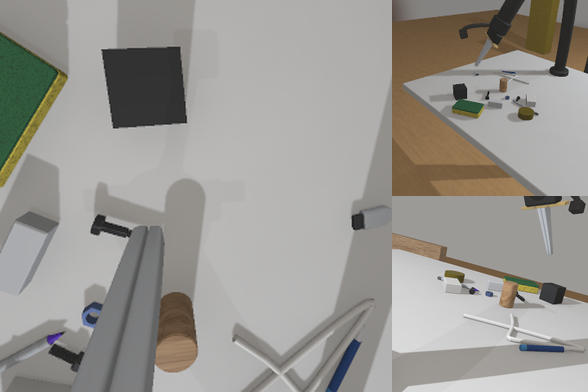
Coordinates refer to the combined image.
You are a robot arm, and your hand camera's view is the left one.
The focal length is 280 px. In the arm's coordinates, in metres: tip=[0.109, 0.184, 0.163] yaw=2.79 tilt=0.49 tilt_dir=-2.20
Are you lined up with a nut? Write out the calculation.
Nut: at (87, 317)
Going straight down, the gripper lands at: (161, 176)
Error right in the image ≈ -0.062 m
Error up in the image ≈ -0.112 m
Image right, in the arm's axes = (cos(yaw), sin(yaw)) = (cos(2.79), sin(2.79)) = (-0.939, 0.344)
Image up, in the arm's axes = (-sin(yaw), cos(yaw)) = (-0.344, -0.939)
Move = error right × image right + error up × image up = -0.062 × (-0.939, 0.344) + (-0.112) × (-0.344, -0.939) = (0.097, 0.084) m
Goal = tip + move = (0.109, 0.184) + (0.097, 0.084) = (0.206, 0.268) m
Length of the move = √(0.097² + 0.084²) = 0.128 m
Lined up (within 0.02 m)? 0.128 ≥ 0.02, so no
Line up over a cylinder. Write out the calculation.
Cylinder: at (175, 334)
Going straight down, the gripper lands at: (161, 176)
Error right in the image ≈ 0.008 m
Error up in the image ≈ -0.099 m
Image right, in the arm's axes = (cos(yaw), sin(yaw)) = (cos(2.79), sin(2.79)) = (-0.939, 0.344)
Image up, in the arm's axes = (-sin(yaw), cos(yaw)) = (-0.344, -0.939)
Move = error right × image right + error up × image up = 0.008 × (-0.939, 0.344) + (-0.099) × (-0.344, -0.939) = (0.027, 0.096) m
Goal = tip + move = (0.109, 0.184) + (0.027, 0.096) = (0.136, 0.280) m
Length of the move = √(0.027² + 0.096²) = 0.100 m
Lined up already (within 0.02 m)? 0.100 ≥ 0.02, so no
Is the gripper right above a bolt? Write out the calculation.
Bolt: at (108, 227)
Going straight down, the gripper lands at: (161, 176)
Error right in the image ≈ -0.039 m
Error up in the image ≈ -0.036 m
Image right, in the arm's axes = (cos(yaw), sin(yaw)) = (cos(2.79), sin(2.79)) = (-0.939, 0.344)
Image up, in the arm's axes = (-sin(yaw), cos(yaw)) = (-0.344, -0.939)
Move = error right × image right + error up × image up = -0.039 × (-0.939, 0.344) + (-0.036) × (-0.344, -0.939) = (0.049, 0.020) m
Goal = tip + move = (0.109, 0.184) + (0.049, 0.020) = (0.158, 0.204) m
Length of the move = √(0.049² + 0.020²) = 0.053 m
Lined up (within 0.02 m)? 0.053 ≥ 0.02, so no
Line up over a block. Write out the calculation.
Block: at (145, 86)
Going straight down, the gripper lands at: (161, 176)
Error right in the image ≈ -0.006 m
Error up in the image ≈ 0.062 m
Image right, in the arm's axes = (cos(yaw), sin(yaw)) = (cos(2.79), sin(2.79)) = (-0.939, 0.344)
Image up, in the arm's axes = (-sin(yaw), cos(yaw)) = (-0.344, -0.939)
Move = error right × image right + error up × image up = -0.006 × (-0.939, 0.344) + 0.062 × (-0.344, -0.939) = (-0.016, -0.060) m
Goal = tip + move = (0.109, 0.184) + (-0.016, -0.060) = (0.093, 0.124) m
Length of the move = √((-0.016)² + (-0.060)²) = 0.062 m
Lined up already (within 0.02 m)? 0.062 ≥ 0.02, so no
